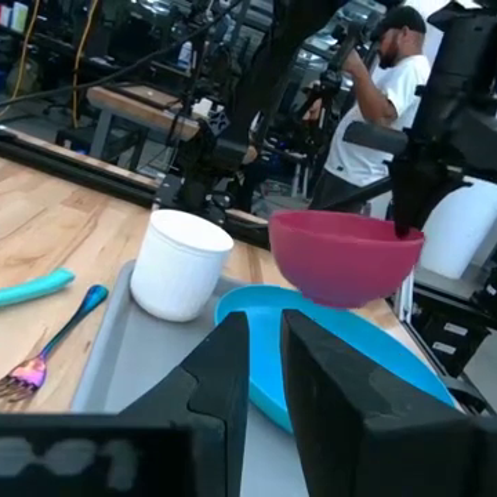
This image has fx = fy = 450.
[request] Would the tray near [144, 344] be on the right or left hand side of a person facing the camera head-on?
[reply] Right
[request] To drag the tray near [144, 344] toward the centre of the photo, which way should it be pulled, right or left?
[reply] Right
